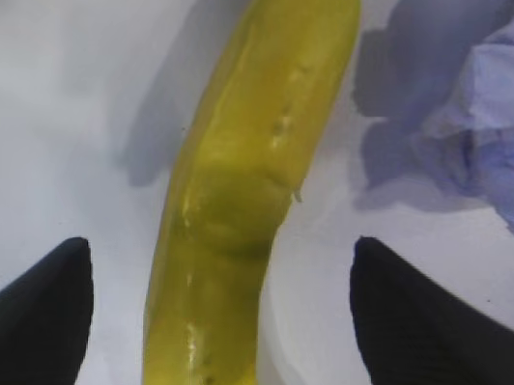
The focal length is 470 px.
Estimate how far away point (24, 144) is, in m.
0.159
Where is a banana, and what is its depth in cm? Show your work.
Position in the image: (242, 163)
Opposite edges: (183, 147), (302, 180)
Span in pixels = sqrt((302 - 183)^2 + (180 - 147)^2) = 123 px
True span: about 3.3 cm
Depth = focal length * true span / span in pixels = 470 * 3.3 / 123 = 12.6 cm
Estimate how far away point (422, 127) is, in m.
0.142
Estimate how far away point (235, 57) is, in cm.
12.5
